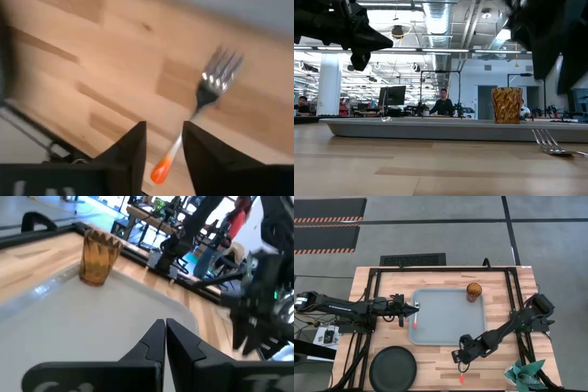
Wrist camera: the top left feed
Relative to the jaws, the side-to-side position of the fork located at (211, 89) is 43 mm right.
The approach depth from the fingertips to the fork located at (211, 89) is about 51 mm.
